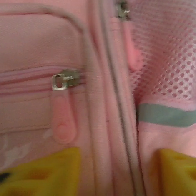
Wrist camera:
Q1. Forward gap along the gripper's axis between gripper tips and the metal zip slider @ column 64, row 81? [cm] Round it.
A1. 2 cm

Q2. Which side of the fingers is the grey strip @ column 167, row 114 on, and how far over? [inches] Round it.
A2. right: 1 in

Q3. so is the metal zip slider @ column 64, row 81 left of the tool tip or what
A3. yes

